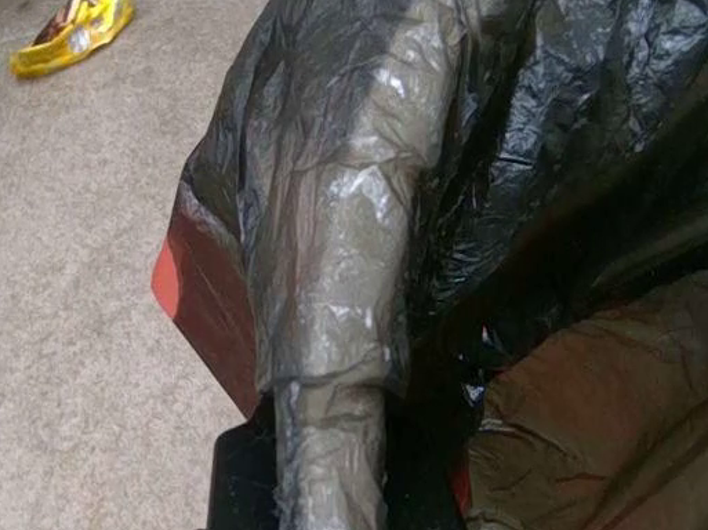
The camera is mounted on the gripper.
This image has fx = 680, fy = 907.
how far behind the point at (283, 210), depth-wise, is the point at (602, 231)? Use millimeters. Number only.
64
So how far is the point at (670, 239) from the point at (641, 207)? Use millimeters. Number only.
16
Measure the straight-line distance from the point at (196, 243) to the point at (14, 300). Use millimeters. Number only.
572
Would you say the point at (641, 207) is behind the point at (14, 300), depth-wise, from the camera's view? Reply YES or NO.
NO.
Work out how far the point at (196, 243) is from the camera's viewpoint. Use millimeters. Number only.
185
